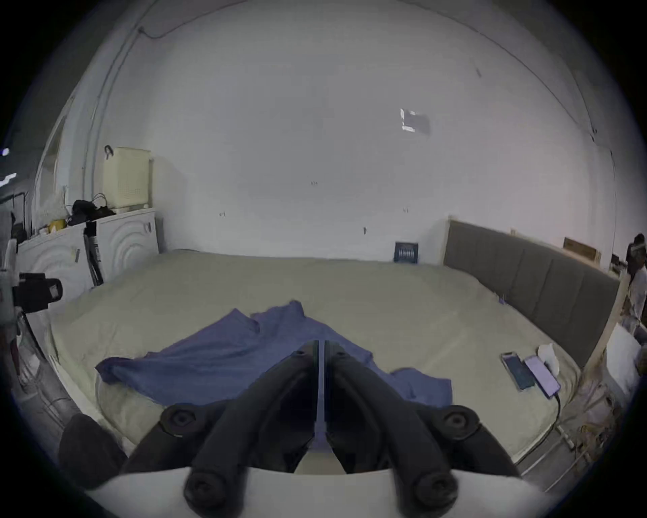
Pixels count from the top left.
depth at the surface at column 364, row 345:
45.4 cm
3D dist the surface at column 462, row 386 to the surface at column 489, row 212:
146.1 cm
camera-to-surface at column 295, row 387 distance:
6.8 cm
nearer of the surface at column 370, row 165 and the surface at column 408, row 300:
The surface at column 408, row 300
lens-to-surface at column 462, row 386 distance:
29.5 cm
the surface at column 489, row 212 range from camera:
112.0 cm
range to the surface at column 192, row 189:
114.3 cm
